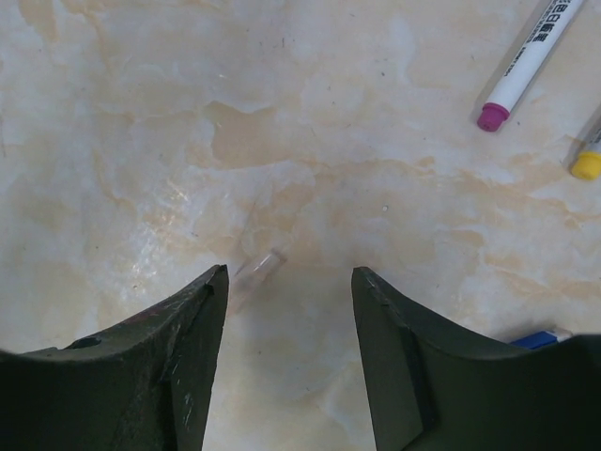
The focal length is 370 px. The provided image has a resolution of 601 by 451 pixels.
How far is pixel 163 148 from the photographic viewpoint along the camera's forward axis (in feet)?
0.536

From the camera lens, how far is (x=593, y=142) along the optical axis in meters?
0.143

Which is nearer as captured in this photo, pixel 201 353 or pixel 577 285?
pixel 201 353

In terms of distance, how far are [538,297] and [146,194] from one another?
173 millimetres

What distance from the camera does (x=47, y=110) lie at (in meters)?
0.168

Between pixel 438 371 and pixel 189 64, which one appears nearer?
pixel 438 371

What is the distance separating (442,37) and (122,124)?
145mm

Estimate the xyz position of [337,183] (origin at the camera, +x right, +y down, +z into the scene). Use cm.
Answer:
(1.6, -1.9, 15.7)

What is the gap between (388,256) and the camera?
6.10 inches

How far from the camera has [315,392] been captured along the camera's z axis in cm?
15.7

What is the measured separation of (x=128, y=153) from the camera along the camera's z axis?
165mm

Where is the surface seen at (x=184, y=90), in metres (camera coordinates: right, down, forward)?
(-0.052, -0.061, 0.163)

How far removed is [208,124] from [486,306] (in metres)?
0.142

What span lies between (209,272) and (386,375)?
0.074 m

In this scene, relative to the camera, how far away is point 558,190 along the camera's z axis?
0.150 meters

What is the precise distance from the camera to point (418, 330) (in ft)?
0.285

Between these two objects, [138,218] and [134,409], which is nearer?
[134,409]
